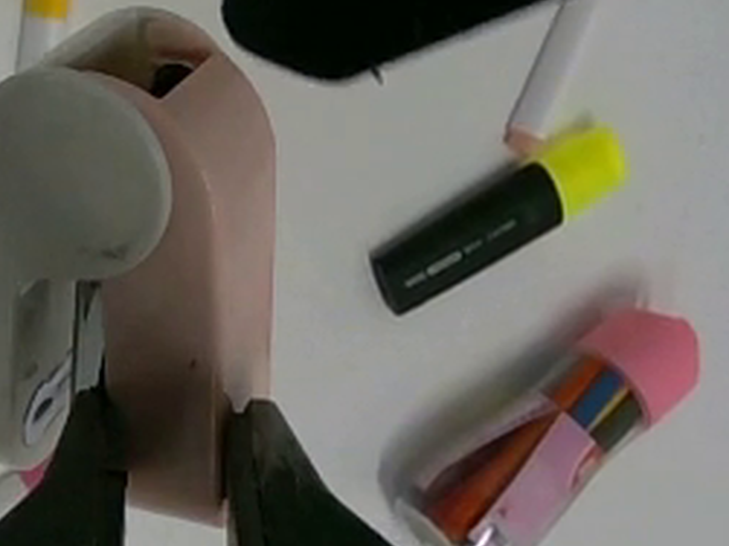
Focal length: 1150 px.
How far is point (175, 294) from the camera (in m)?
0.133
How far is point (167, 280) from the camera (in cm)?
13.2
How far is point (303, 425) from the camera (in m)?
0.413
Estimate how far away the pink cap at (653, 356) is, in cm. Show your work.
Actual span ≈ 3.9 cm
Edges: (614, 315), (686, 391)
Span in pixels = √((686 − 614)² + (391 − 315)²) = 105 px
Distance = focal length × actual span / span in pixels = 1150 × 3.9 / 105 = 42.7 cm
